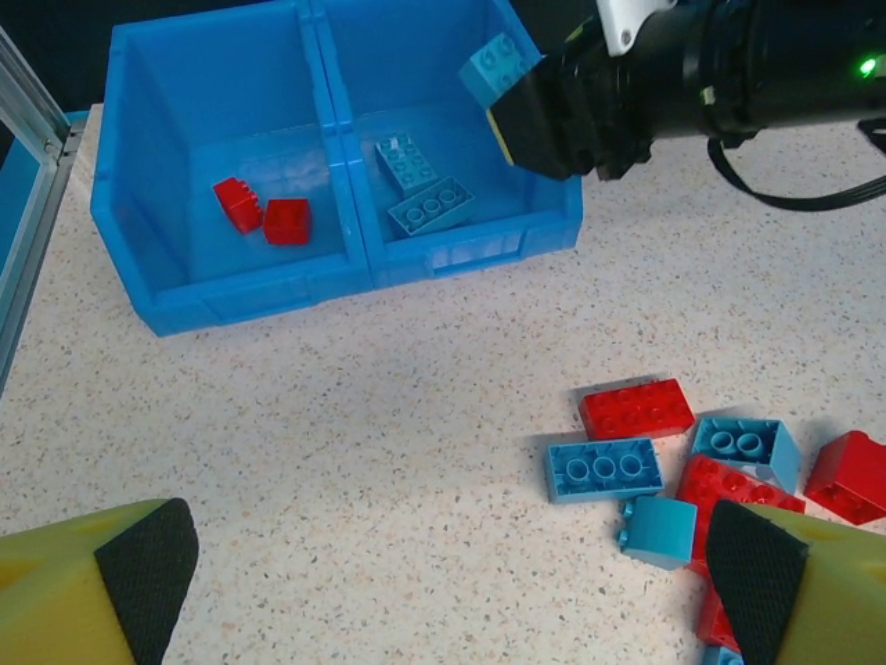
**Question:** Shifting the gripper to the camera's left: is that moving closer to the red lego seen at 847,481?
**Answer:** no

**Question:** If you were moving the light blue brick seen at 762,449 instead, would you move it left or right, as the camera sees it, to put it dead centre?
**Answer:** left

**Question:** Would someone who claims the red lego seen at 847,481 lies left of the image centre be mistaken?
**Answer:** yes

